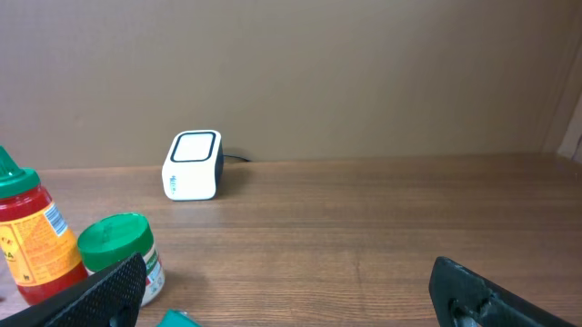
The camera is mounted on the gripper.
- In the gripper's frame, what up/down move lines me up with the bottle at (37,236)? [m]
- 0.104 metres down
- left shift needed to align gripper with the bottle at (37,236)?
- Yes
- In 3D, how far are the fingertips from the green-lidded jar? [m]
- About 0.258 metres
